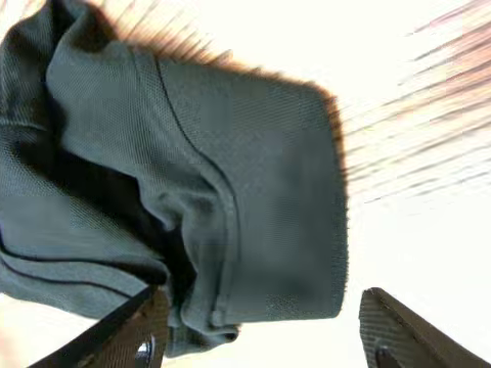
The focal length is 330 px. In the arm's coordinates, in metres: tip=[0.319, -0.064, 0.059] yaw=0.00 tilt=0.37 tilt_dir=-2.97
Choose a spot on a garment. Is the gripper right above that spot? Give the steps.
Garment: pixel (139, 168)
Spot straight below the gripper: (314, 199)
Gap right in the image ≈ -0.074 m
Gap up in the image ≈ 0.012 m
Image right, in the arm's axes = (cos(yaw), sin(yaw)) = (cos(0.00), sin(0.00)) = (1.000, 0.000)
Image up, in the arm's axes = (-sin(yaw), cos(yaw)) = (0.000, 1.000)
Move = gap right * image right + gap up * image up = -0.074 * (1.000, 0.000) + 0.012 * (0.000, 1.000) = (-0.074, 0.012) m
New position = tip + move = (0.319, -0.064) + (-0.074, 0.012) = (0.245, -0.052) m
Distance to move = sqrt((-0.074)^2 + 0.012^2) = 0.075 m
Lined up (within 0.02 m)? 0.075 >= 0.02, so no
